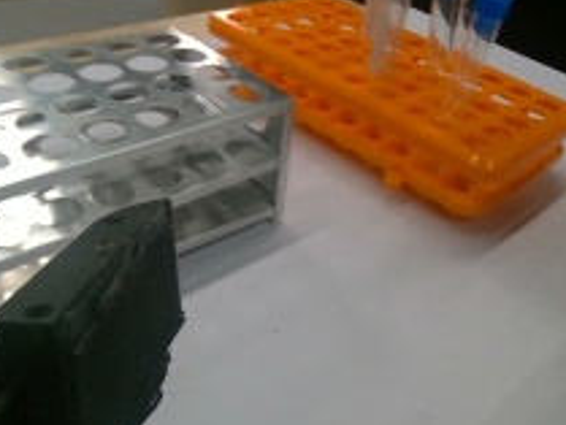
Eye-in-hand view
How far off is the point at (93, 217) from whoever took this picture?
242 mm

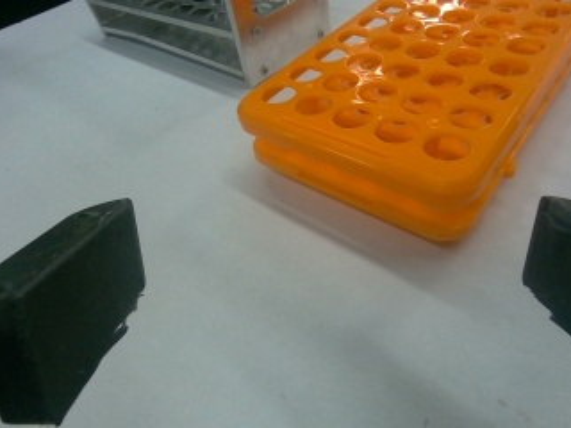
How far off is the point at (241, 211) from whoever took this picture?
215 mm

